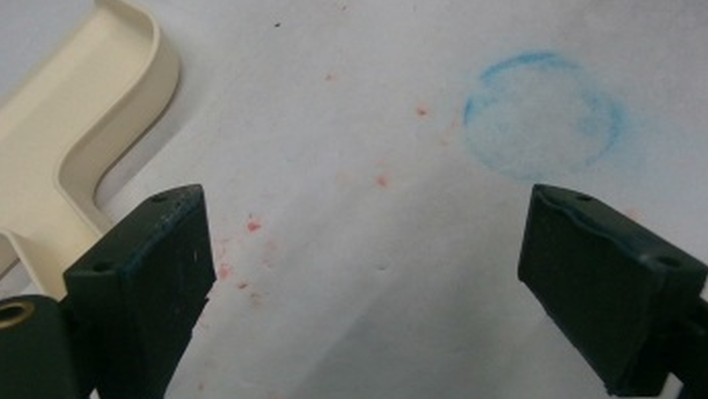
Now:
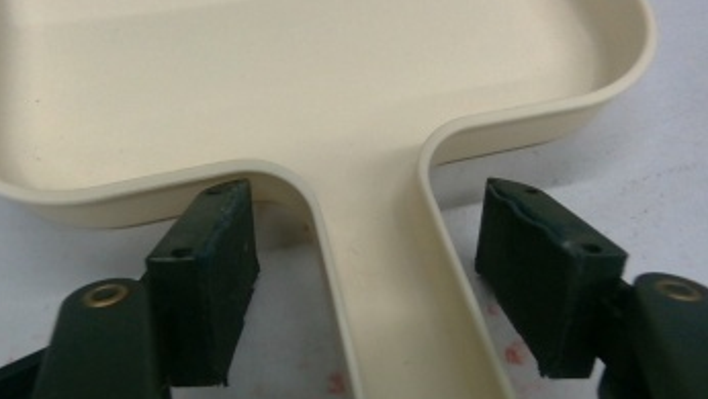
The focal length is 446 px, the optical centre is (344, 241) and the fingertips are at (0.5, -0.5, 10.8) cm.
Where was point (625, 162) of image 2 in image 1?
[208, 92]
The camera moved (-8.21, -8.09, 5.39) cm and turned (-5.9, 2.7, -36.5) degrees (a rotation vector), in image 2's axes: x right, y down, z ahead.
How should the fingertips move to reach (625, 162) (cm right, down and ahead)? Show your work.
Same point in image 1: (208, 92)
Lens distortion: small
Without the rotation = (208, 92) rotated by (5.9, -2.7, 36.5) degrees = (317, -23)
Shift in x = 317 - 625 = -308 px
Pixels from centre = 317 - 344 = -27 px
Depth = (focal length * move right - pixels from centre * move ahead) / shift = (446 * (-8.21) - (-27) * 5.39) / (-308) = (-3661.66 - (-145.53)) / (-308) = -3516.13 / (-308) = 11.4 cm
Right of the camera = (x - centre x) * depth / focal length = (625 - 344) * 11.4 / 446 = 7.2 cm
Down from the camera = (y - centre y) * depth / focal length = (162 - 241) * 11.4 / 446 = -2.0 cm
Offset = (right, down, depth) - fingertips = (7.2, -2.0, 11.4) - (0.5, -0.5, 10.8) = (6.7, -1.5, 0.6) cm
Between the fingers? no
